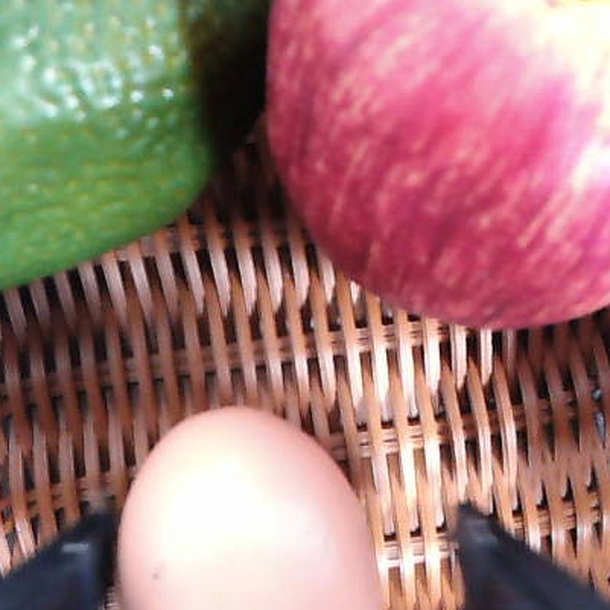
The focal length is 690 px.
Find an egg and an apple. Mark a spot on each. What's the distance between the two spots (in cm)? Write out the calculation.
Egg: pixel (251, 595), depth ≈ 10.4 cm
Apple: pixel (502, 158), depth ≈ 7.1 cm
Difference in the image plane ≈ 6.2 cm
Depth difference = 10.4 − 7.1 = 3.3 cm
Straight-line distance = √(difference in the image plane² + depth difference²) = √(6.2² + 3.3²) = 7.0 cm
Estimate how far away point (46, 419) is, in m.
0.141
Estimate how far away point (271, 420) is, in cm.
11.8
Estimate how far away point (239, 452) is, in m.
0.110
